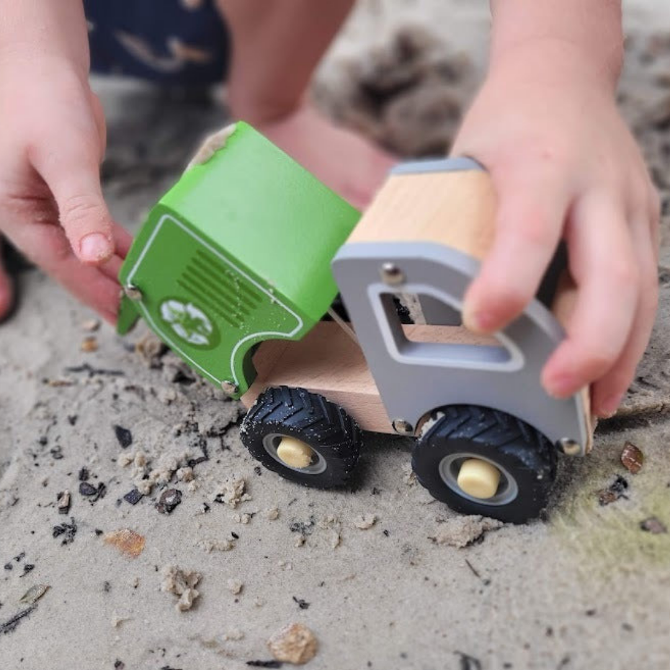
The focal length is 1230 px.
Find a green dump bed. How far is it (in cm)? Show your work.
Pixel: (236, 259)
Edges: (174, 349), (299, 166)
Size in pixels = √((299 - 174)² + (349 - 166)²) = 222 px
Real size ≈ 6.7 cm
Distance from the camera = focal length × real size / size in pixels = 1230 × 6.7 / 222 = 37.1 cm
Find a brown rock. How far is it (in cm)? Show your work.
Pixel: (293, 644)
Edges: (267, 645), (317, 644)
Size in pixels = √((317 - 267)² + (645 - 644)²) = 50 px
Real size ≈ 1.5 cm
Distance from the camera = focal length × real size / size in pixels = 1230 × 1.5 / 50 = 36.9 cm
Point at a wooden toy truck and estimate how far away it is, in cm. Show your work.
Pixel: (383, 340)
Edges: (158, 203), (580, 454)
Size in pixels = √((580 - 158)² + (454 - 203)²) = 491 px
Real size ≈ 14.6 cm
Distance from the camera = focal length × real size / size in pixels = 1230 × 14.6 / 491 = 36.6 cm
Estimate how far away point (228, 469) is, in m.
0.413
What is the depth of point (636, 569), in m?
0.349
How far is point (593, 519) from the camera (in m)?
0.365
